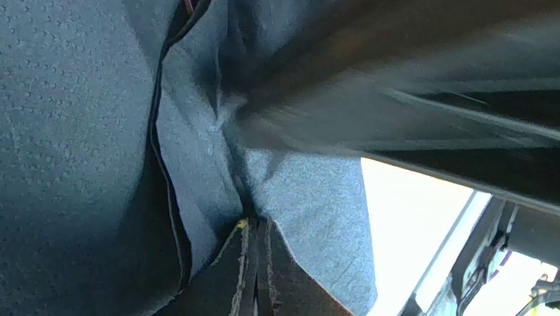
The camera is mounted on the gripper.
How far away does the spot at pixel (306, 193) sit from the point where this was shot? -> 163 millimetres
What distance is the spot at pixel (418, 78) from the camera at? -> 83 millimetres
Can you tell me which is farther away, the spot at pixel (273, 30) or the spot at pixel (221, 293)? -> The spot at pixel (273, 30)
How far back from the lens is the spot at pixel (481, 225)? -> 407 millimetres
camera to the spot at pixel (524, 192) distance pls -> 102 millimetres
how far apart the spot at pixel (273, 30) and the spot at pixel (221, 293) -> 65 millimetres
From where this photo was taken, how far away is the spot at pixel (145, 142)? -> 107 millimetres
